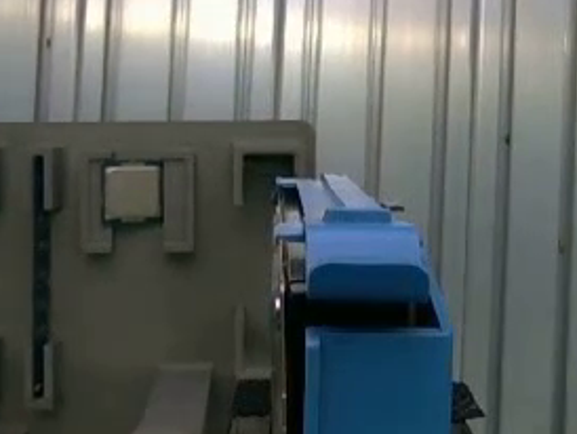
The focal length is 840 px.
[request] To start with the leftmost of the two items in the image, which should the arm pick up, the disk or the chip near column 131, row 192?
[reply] The chip.
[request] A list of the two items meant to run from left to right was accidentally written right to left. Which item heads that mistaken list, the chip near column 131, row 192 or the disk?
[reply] The disk.
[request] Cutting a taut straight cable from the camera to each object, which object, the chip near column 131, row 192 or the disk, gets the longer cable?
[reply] The chip.
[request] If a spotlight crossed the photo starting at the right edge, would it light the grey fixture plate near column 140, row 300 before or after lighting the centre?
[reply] After.
